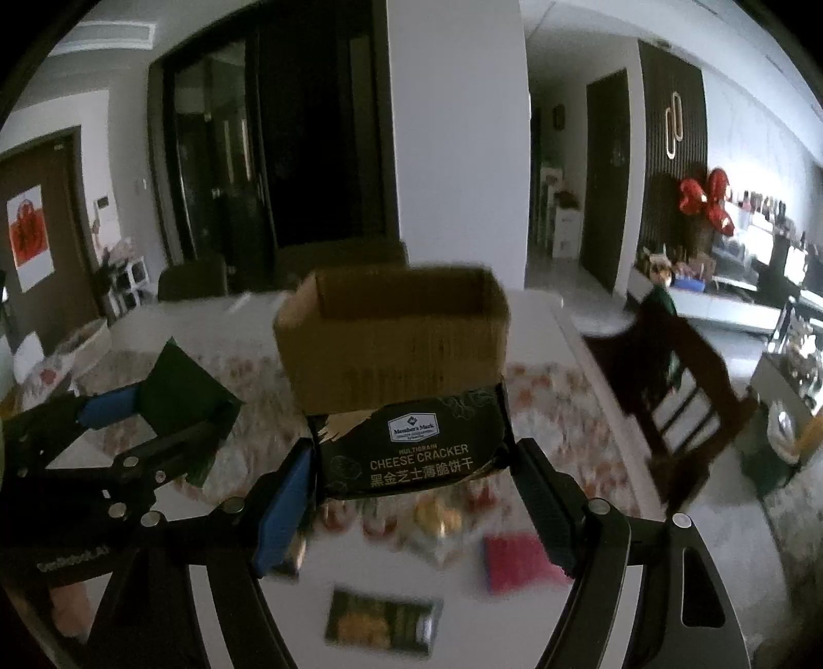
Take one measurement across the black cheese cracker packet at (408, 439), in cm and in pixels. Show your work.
Actual size: about 3.3 cm
Opposite edges: (402, 403), (418, 491)
Size in pixels = sqrt((418 - 402)^2 + (491 - 403)^2) = 89 px
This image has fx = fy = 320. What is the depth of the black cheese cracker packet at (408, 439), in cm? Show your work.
Depth = focal length * actual size / size in pixels = 320 * 3.3 / 89 = 11.9 cm
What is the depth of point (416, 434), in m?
0.111
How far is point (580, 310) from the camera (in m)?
2.222
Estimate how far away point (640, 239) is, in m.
1.870
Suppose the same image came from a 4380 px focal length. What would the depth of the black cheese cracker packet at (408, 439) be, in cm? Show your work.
Depth = focal length * actual size / size in pixels = 4380 * 3.3 / 89 = 162.4 cm
